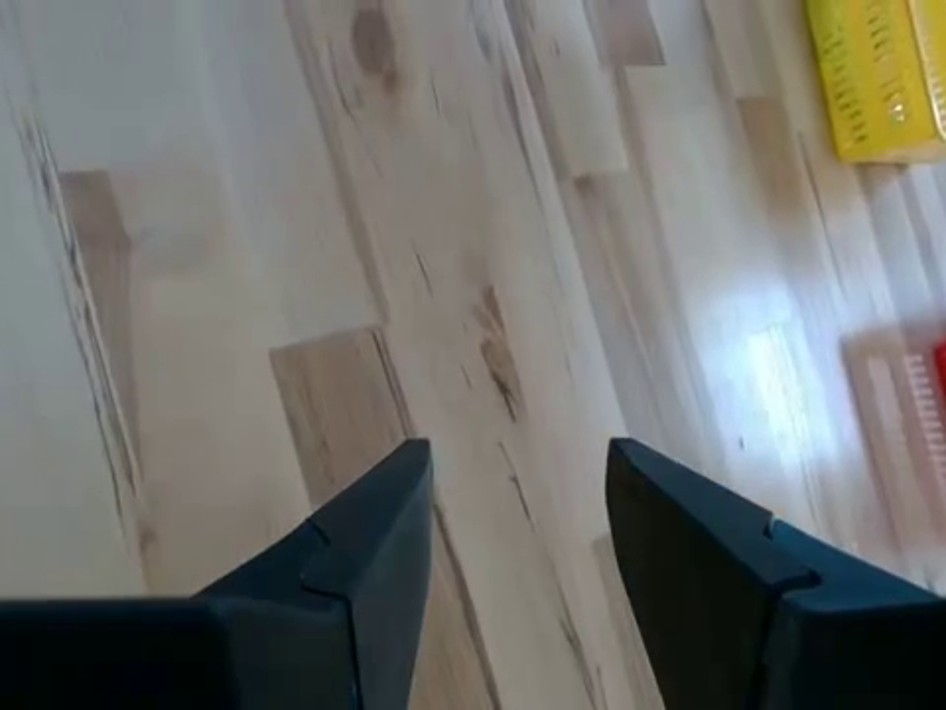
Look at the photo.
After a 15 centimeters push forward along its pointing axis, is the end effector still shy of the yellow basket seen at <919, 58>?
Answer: yes
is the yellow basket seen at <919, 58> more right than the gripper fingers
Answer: yes
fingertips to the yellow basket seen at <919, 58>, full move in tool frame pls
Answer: right: 21.1 centimeters, up: 8.4 centimeters, forward: 25.2 centimeters
